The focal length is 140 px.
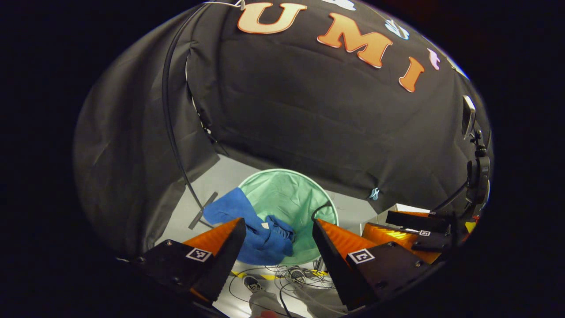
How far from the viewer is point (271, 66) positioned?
55.2cm

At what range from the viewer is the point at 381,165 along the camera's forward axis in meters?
0.897

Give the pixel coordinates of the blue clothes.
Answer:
[254, 225]

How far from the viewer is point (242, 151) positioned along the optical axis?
1108 mm

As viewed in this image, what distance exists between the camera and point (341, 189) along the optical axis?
123.2 centimetres

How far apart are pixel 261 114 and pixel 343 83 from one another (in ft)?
1.663

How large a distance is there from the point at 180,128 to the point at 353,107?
1.000 m

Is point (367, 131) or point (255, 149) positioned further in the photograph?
point (255, 149)

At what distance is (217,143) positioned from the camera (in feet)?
3.470

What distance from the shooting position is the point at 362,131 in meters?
0.738

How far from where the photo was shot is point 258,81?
0.633 metres

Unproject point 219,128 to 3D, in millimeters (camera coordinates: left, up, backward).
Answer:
(463, 270, -957)

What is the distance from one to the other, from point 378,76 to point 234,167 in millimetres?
1196

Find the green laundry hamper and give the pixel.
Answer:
(293, 194)

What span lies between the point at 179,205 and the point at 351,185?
4.512ft

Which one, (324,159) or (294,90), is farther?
(324,159)

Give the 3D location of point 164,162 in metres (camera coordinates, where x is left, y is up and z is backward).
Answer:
(0.693, -0.011, -0.622)

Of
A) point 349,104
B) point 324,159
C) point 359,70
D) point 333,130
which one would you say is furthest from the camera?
point 324,159

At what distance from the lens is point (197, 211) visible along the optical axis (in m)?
0.726
